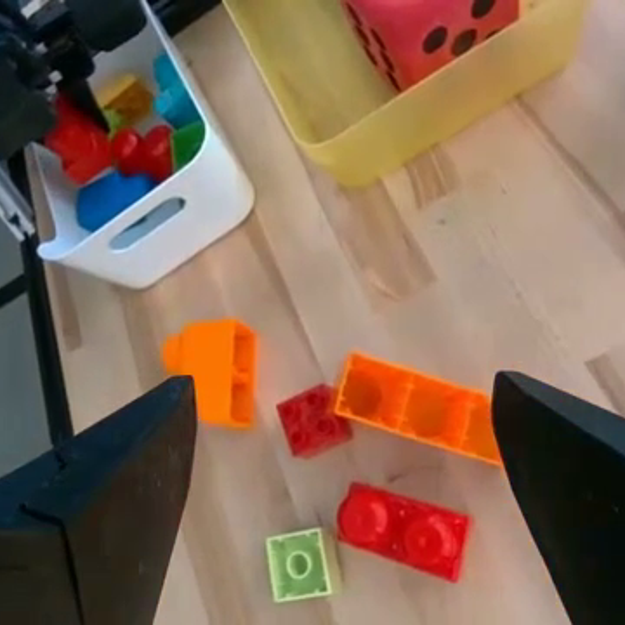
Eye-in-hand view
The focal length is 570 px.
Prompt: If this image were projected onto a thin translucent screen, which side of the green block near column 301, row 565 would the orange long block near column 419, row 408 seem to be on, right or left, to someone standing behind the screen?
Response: left

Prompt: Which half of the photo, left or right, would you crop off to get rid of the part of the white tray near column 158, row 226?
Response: left

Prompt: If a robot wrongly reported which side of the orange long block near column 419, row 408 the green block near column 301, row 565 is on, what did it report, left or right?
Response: right

